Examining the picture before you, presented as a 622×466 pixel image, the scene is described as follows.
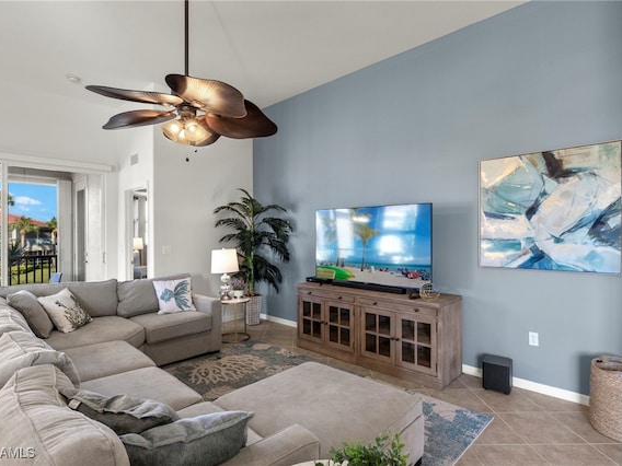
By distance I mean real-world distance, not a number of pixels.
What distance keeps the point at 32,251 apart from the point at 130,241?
1234 mm

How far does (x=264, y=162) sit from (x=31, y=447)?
492cm

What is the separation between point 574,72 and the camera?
265 cm

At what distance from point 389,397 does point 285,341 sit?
253 centimetres

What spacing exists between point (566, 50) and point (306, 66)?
99.1 inches

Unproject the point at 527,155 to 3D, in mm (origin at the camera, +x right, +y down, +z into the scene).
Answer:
(1833, -655, 2842)

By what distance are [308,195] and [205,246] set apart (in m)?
1.78

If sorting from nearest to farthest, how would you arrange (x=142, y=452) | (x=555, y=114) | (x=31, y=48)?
(x=142, y=452)
(x=555, y=114)
(x=31, y=48)

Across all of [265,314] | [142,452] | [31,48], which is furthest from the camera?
[265,314]

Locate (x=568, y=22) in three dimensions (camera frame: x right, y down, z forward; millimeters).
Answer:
(2057, -1682, 2675)

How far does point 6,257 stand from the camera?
4.41 meters

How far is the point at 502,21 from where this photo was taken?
298 centimetres

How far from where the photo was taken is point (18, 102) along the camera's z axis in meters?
4.42

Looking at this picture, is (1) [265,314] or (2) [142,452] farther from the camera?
(1) [265,314]

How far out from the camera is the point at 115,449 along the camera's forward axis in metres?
0.82

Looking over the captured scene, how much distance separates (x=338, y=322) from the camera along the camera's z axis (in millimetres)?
3570

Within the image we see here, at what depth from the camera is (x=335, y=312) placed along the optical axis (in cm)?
362

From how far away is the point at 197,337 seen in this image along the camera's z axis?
11.7ft

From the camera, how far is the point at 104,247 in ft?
17.2

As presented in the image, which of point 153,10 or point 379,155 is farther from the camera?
point 379,155

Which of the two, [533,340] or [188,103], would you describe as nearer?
[188,103]

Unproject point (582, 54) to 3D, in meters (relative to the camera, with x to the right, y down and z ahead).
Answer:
(2.12, -1.40, 2.62)

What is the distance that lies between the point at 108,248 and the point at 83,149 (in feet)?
5.07
